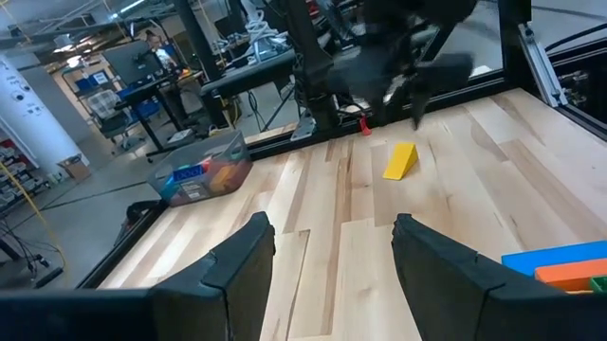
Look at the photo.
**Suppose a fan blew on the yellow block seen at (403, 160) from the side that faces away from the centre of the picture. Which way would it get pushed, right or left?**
left

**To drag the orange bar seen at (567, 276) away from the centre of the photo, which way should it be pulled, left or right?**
right

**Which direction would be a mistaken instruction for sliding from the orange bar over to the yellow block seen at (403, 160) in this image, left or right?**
right

